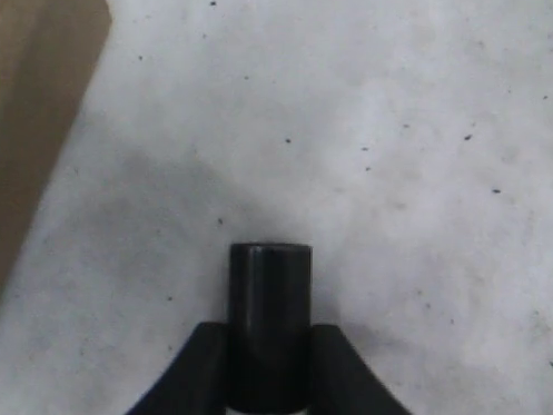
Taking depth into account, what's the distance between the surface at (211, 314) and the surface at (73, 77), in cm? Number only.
5.9
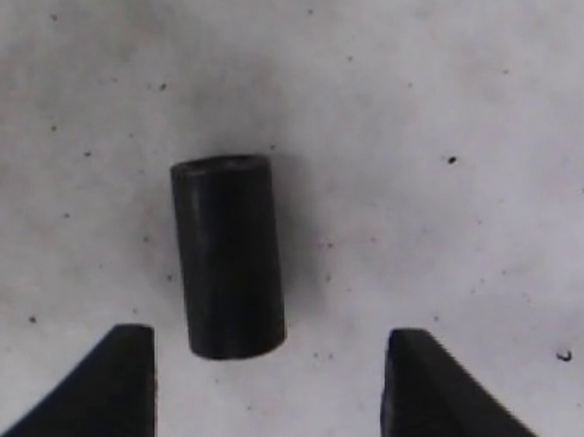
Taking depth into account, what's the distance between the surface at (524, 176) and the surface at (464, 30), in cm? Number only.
3.0
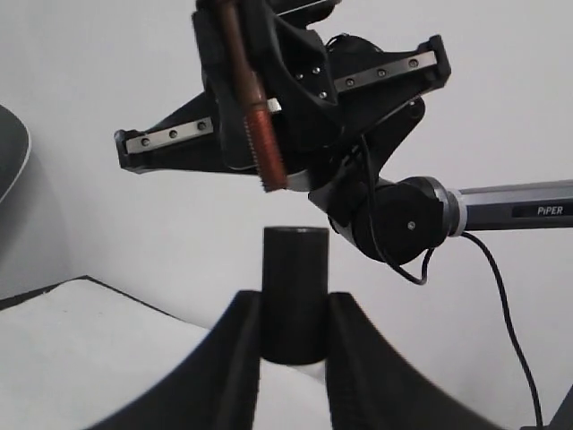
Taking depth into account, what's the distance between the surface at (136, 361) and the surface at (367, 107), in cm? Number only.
55.6
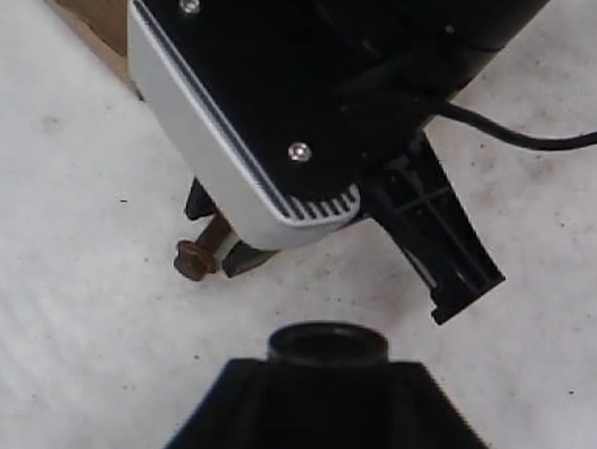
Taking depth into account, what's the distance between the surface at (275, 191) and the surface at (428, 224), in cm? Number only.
8.0
